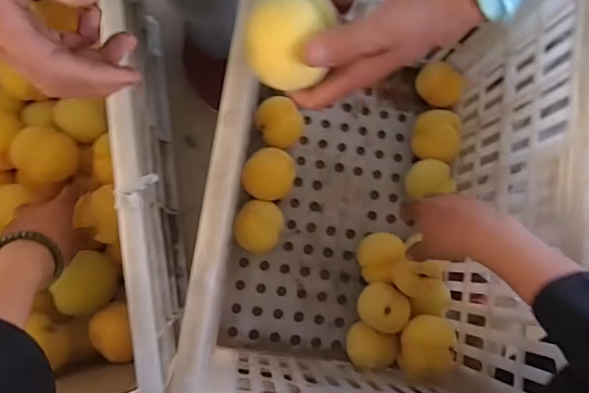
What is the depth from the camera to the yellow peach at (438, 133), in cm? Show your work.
Opposite edges: (435, 109), (435, 160)
Physical size across the view ≈ 7.6 cm
Size in pixels = 160 - 109 = 51 px
Focal length ≈ 450 px
Depth = focal length * physical size / size in pixels = 450 * 7.6 / 51 = 67.1 cm
